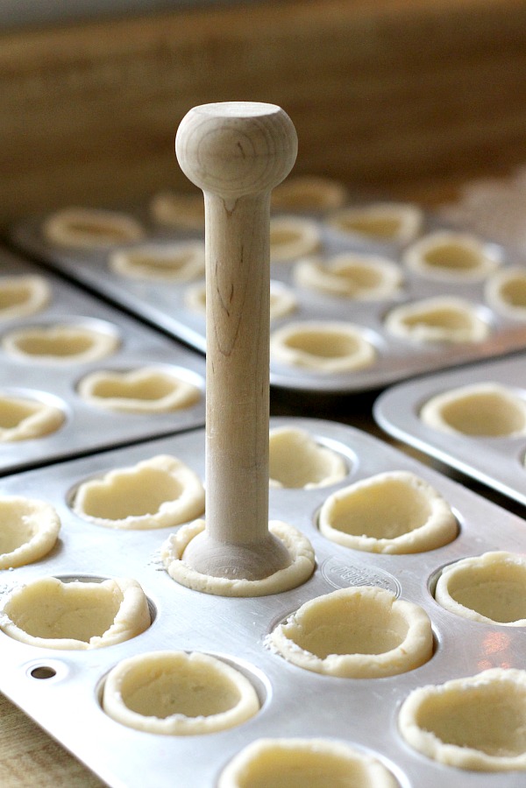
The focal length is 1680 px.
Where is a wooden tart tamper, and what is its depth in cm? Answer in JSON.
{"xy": [235, 326], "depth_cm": 49.6}
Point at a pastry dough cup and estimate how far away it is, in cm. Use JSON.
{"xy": [357, 635], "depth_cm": 52.4}
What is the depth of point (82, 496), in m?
0.59
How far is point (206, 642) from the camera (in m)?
0.51
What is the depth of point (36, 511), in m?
0.58
